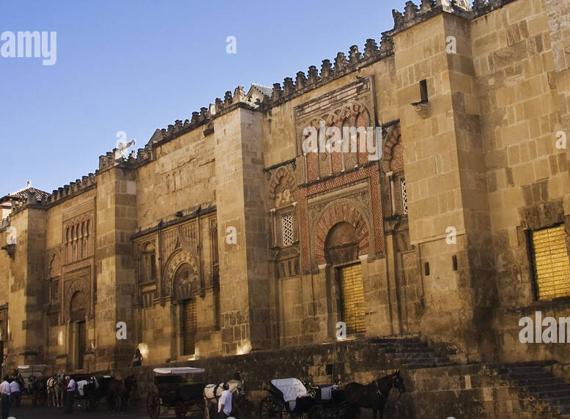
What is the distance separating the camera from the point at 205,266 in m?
23.6

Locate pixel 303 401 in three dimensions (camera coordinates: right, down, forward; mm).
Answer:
(344, 3423, 14116)

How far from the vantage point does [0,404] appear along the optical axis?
27.0 metres

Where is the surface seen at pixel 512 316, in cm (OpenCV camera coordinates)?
(453, 214, 1533)

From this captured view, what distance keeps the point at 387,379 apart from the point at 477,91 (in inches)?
264

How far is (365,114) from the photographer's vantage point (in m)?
19.0

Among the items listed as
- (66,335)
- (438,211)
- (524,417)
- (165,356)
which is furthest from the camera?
(66,335)

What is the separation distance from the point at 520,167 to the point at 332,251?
5.73 m

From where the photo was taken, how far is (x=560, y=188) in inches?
586

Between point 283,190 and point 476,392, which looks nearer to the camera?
point 476,392

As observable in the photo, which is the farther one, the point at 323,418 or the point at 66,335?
the point at 66,335

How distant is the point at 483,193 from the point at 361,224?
3.59 meters

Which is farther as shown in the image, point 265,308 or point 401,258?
point 265,308

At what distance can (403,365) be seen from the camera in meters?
14.4

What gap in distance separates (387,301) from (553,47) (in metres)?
6.77

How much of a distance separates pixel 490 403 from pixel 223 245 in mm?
10693

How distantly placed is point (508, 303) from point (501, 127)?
3672 millimetres

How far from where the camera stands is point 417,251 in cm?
1646

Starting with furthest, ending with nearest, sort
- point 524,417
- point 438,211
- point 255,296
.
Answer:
point 255,296 > point 438,211 > point 524,417

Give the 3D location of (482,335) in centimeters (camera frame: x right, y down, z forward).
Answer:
(389, 249, 1524)

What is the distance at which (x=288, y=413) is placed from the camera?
16.4 meters

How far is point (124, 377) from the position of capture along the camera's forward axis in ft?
71.6

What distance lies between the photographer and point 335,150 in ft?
64.7
